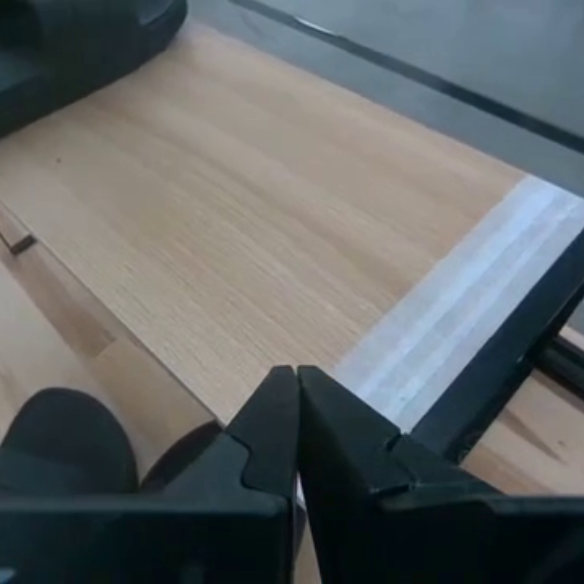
How far is the black slide seen at (54, 47) from my fingertips (centimetres)? Reply in plain English. Distance from the claw tips to the black slide seen at (54, 47) is estimated at 29.8cm.
Report the distance the white strip seen at (407, 359) lies ahead of the fingertips along the gripper's heading. [centimetres] Reply in plain English. To be level with the white strip seen at (407, 359), the gripper must still advance 9.3cm.
Could you work out how far sideways the hand has to go to line up with the white strip seen at (407, 359) (centimetres)? Reply in plain English. Laterally, the white strip seen at (407, 359) lies away from the gripper tips by 5.4cm right.
